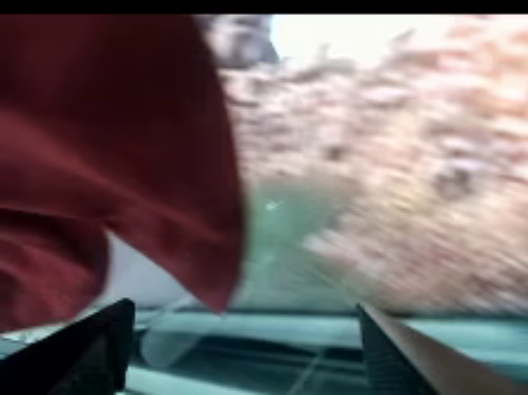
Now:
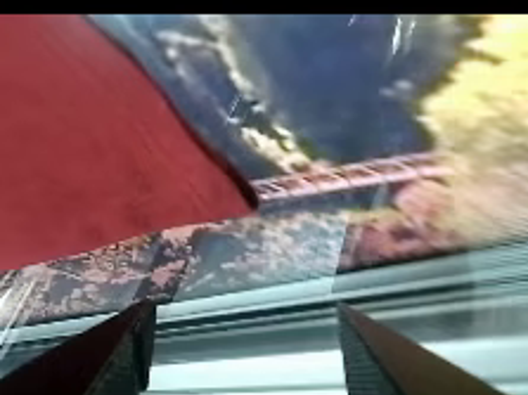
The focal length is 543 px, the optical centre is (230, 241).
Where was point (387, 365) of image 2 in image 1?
on the gripper
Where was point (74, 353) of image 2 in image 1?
on the gripper
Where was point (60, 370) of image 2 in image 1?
on the gripper
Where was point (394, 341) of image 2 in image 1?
on the gripper
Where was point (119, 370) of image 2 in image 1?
on the gripper
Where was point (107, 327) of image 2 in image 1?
on the gripper
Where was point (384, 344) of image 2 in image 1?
on the gripper
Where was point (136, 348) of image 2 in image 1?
on the gripper
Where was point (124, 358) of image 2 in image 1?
on the gripper
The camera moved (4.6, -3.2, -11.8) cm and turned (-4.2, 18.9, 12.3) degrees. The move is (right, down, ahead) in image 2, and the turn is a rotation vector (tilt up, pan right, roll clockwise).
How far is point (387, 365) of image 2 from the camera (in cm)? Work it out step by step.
In image 1: it moves with the camera, so can't triangulate
Depth by eye ≈ 12.0 cm
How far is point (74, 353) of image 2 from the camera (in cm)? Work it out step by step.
In image 1: it moves with the camera, so can't triangulate
Depth by eye ≈ 12.2 cm
